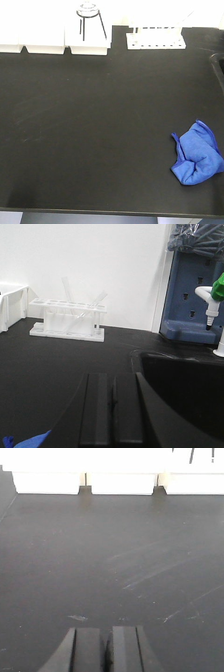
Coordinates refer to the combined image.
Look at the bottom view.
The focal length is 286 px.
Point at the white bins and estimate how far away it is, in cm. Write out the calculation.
Pixel: (121, 483)
Edges: (87, 471), (162, 471)
Size in pixels = 162 - 87 = 75 px
Actual size ~ 14.7 cm
Distance from the camera = focal length * actual size / size in pixels = 286 * 14.7 / 75 = 56.1 cm
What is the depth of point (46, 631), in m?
0.297
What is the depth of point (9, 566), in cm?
39.0
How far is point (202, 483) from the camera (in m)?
0.598
